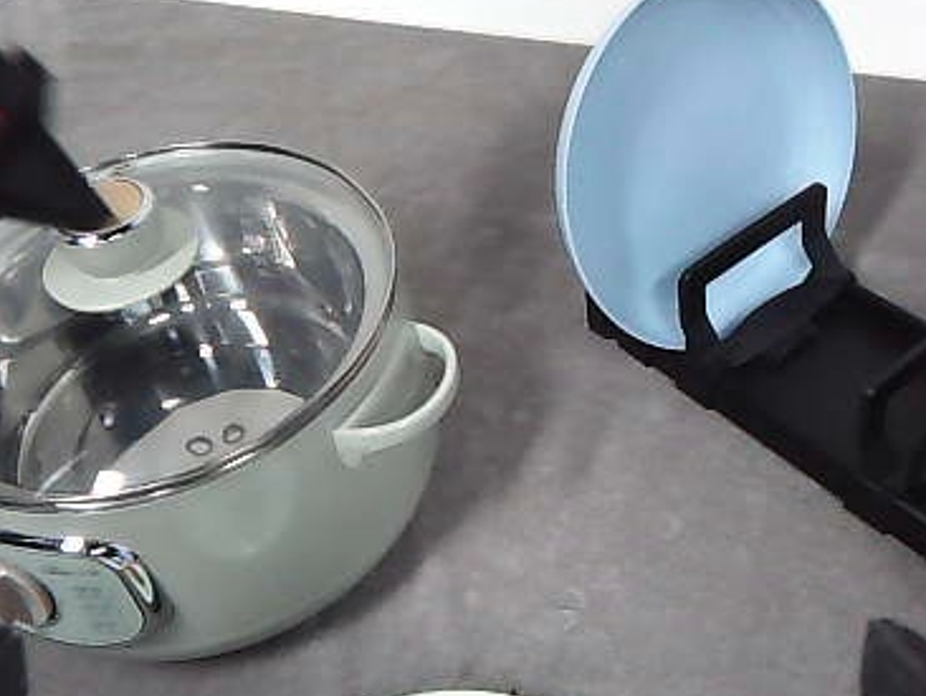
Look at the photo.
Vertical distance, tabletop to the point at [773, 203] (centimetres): 5.9
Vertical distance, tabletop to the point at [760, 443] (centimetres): 0.0
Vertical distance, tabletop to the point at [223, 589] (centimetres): 7.6
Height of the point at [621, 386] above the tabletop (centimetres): 0.0
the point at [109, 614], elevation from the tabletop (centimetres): 8.3
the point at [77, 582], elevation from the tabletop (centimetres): 10.1
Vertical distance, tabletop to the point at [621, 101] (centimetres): 14.7
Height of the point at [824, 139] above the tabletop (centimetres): 8.1
